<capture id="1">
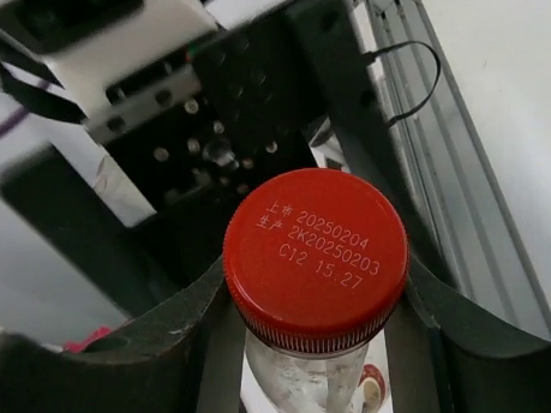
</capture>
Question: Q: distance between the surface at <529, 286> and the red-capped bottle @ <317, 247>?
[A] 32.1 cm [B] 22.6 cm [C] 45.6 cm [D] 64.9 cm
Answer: [A] 32.1 cm

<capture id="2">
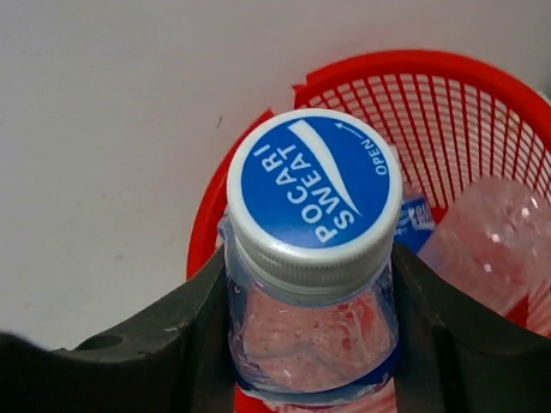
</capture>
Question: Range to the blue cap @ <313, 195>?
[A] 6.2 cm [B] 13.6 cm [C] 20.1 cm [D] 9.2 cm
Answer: [D] 9.2 cm

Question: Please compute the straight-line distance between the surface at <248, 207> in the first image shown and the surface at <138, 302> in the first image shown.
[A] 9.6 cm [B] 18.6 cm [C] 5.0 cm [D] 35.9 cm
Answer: [A] 9.6 cm

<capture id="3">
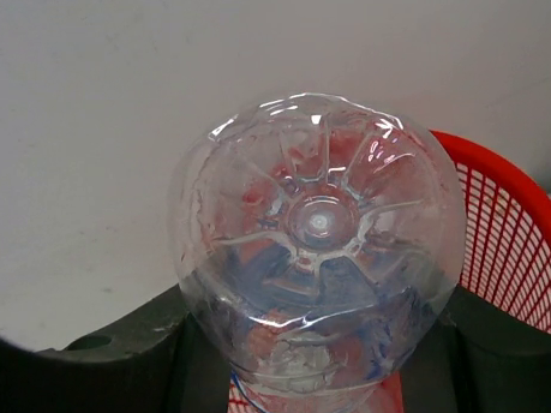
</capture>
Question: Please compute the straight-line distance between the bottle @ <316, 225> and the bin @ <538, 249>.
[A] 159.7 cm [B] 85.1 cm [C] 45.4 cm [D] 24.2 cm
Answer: [D] 24.2 cm

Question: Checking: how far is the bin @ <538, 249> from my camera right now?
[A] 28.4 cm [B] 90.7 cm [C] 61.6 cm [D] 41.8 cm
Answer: [A] 28.4 cm

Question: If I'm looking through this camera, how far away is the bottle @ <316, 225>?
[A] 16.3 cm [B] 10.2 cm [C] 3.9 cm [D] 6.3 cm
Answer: [B] 10.2 cm

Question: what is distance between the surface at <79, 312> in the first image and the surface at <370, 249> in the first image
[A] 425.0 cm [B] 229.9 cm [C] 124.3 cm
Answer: [C] 124.3 cm

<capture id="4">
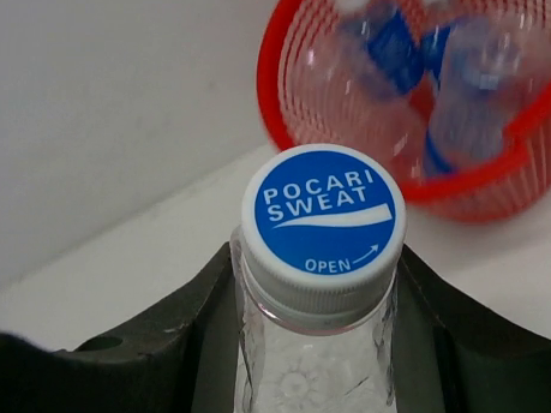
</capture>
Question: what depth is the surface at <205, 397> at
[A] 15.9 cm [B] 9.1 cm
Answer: [B] 9.1 cm

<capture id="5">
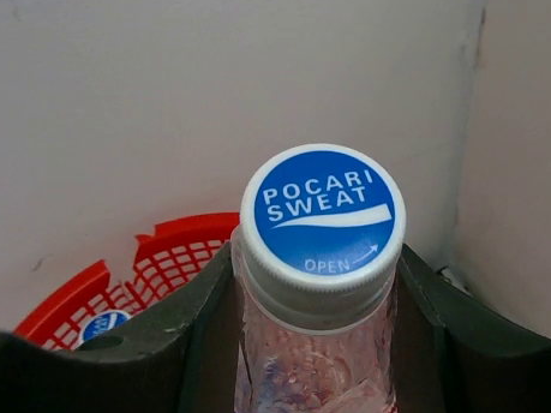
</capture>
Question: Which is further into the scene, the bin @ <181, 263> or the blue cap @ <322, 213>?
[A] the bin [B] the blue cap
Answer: [A] the bin

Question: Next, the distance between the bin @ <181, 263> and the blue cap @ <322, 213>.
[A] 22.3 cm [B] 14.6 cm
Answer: [A] 22.3 cm

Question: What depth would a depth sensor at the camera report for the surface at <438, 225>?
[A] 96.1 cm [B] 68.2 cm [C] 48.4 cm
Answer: [C] 48.4 cm

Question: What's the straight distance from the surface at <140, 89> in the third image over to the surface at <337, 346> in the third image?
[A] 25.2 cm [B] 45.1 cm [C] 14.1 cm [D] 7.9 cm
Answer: [A] 25.2 cm

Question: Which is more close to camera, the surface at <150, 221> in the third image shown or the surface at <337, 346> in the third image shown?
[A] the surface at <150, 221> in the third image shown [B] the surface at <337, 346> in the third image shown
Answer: [B] the surface at <337, 346> in the third image shown

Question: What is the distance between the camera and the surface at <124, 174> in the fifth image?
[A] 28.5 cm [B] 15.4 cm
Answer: [A] 28.5 cm

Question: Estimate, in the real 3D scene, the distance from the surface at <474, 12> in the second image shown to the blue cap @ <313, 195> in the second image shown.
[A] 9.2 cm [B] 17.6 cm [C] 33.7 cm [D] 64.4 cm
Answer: [C] 33.7 cm

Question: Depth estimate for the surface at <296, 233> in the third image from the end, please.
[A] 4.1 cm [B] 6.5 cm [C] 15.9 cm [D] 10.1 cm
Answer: [D] 10.1 cm

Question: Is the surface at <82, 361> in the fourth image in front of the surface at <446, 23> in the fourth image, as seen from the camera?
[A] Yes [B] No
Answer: [A] Yes

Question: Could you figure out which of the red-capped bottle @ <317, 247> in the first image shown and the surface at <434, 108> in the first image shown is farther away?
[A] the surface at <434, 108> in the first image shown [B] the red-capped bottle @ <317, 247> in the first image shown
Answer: [A] the surface at <434, 108> in the first image shown

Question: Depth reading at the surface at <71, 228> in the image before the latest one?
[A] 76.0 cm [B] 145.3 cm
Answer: [A] 76.0 cm

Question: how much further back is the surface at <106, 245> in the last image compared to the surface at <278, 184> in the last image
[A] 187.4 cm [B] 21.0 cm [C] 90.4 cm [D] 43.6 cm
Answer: [B] 21.0 cm

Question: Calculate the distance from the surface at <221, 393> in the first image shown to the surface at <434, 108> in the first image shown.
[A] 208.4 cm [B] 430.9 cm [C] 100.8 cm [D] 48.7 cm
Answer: [D] 48.7 cm

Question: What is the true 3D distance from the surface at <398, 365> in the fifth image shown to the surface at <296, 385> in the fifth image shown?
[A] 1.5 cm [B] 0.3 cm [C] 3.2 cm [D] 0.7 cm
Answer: [C] 3.2 cm

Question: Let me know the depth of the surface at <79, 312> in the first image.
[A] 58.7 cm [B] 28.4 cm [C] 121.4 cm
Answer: [C] 121.4 cm

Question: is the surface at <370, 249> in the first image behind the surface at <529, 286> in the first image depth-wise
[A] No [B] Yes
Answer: [A] No

